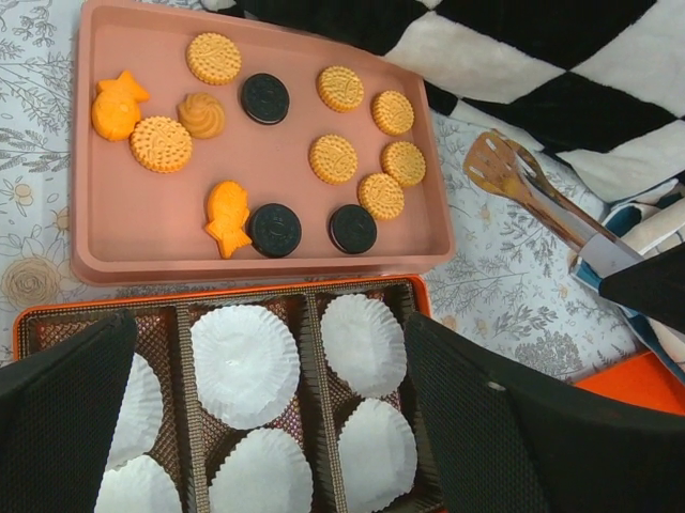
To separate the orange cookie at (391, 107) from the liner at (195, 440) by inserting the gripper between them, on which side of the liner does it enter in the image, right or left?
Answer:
Right.
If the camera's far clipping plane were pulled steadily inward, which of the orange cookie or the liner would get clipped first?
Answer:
The orange cookie.
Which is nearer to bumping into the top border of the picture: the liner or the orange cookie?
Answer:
The orange cookie.
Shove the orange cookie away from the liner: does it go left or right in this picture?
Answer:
Right.
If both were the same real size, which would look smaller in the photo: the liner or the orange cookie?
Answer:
The orange cookie.
